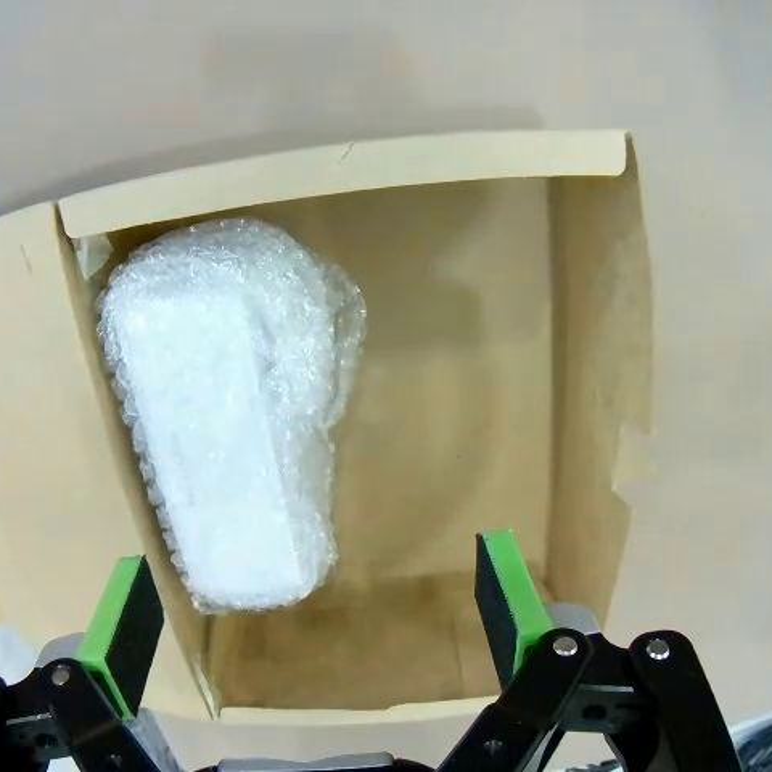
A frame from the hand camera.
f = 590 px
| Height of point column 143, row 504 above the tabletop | 8.5 cm |
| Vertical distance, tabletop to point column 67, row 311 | 8.7 cm |
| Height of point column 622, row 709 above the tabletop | 19.9 cm |
